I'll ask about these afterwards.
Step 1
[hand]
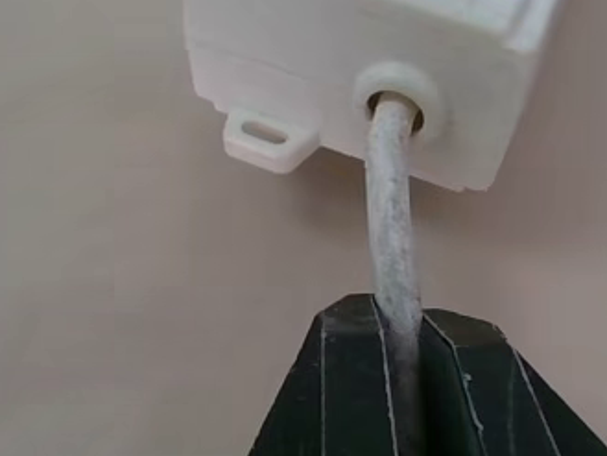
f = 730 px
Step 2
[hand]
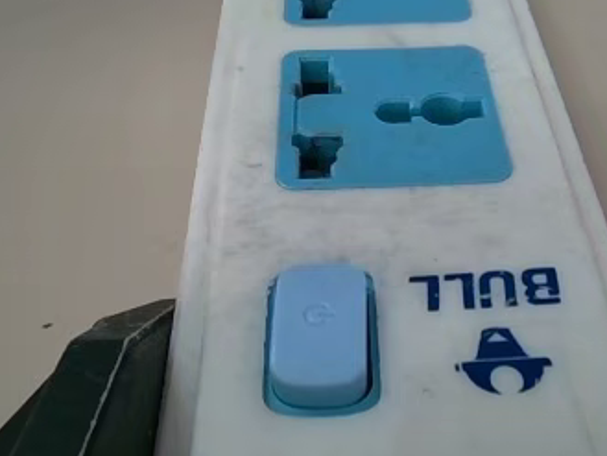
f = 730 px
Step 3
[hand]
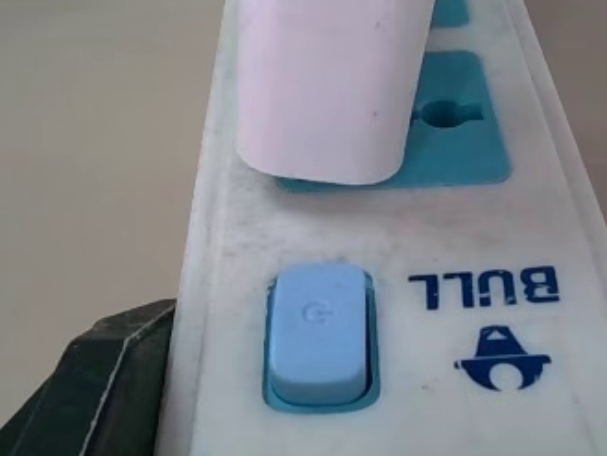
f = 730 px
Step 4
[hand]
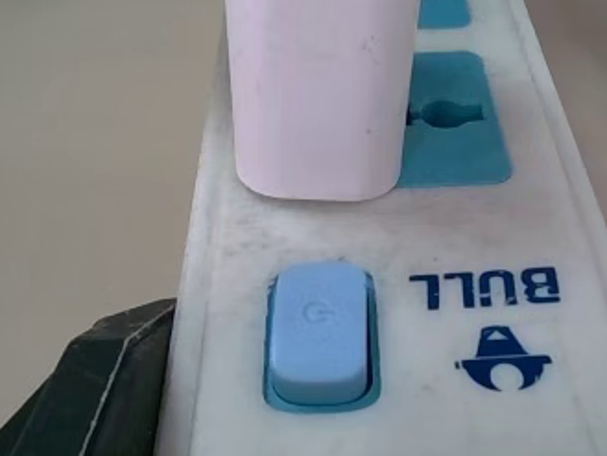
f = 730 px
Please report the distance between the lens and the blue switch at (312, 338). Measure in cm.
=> 8.0 centimeters
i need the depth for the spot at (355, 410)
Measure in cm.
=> 7.7 centimeters
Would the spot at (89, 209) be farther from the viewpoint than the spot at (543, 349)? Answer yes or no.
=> Yes
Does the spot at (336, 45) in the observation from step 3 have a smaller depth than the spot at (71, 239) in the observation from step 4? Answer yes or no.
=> Yes
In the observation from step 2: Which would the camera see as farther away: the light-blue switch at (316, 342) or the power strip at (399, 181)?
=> The power strip
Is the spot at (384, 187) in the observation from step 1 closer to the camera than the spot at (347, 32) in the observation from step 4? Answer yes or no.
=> No
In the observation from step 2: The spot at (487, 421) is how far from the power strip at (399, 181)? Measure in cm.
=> 3.6 centimeters
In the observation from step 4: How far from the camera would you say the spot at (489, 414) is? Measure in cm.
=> 7.5 centimeters
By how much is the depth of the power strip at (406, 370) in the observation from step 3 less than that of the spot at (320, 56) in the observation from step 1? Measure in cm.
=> 3.8 centimeters
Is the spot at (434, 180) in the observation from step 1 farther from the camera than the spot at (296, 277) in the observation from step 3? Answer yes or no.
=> Yes
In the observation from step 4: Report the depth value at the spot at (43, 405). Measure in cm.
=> 6.9 centimeters
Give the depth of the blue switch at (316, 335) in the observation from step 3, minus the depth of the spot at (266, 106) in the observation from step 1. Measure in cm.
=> -4.6 centimeters
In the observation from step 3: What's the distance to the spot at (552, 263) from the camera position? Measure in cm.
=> 8.7 centimeters
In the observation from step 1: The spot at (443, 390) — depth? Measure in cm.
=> 7.4 centimeters
